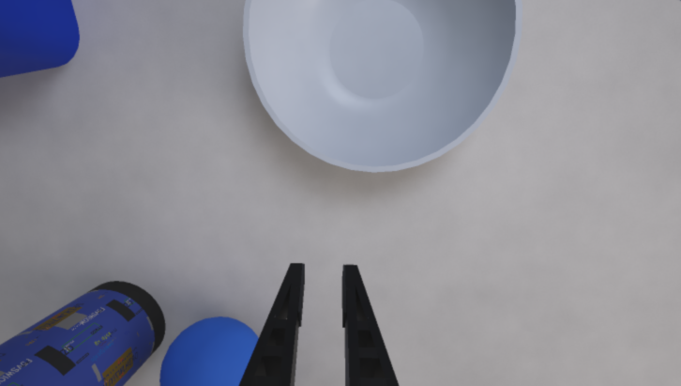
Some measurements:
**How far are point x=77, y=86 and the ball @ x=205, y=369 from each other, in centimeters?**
20.2 centimeters.

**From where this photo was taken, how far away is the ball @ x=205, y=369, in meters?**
0.208 meters.

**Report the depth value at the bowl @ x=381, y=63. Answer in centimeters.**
22.3 centimeters.

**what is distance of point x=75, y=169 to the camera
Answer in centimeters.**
25.3 centimeters.

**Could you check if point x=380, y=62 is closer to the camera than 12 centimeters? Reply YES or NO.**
NO.

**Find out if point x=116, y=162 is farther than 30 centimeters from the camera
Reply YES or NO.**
NO.

